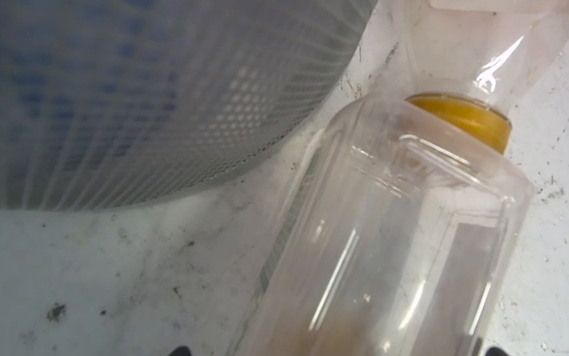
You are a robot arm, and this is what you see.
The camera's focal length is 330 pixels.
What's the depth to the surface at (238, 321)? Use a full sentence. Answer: The estimated depth of the surface at (238, 321) from the camera is 0.129 metres.
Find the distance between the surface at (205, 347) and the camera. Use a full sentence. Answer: The range from the camera to the surface at (205, 347) is 0.128 metres.
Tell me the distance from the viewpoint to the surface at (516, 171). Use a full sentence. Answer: The surface at (516, 171) appears at a camera distance of 0.133 metres.
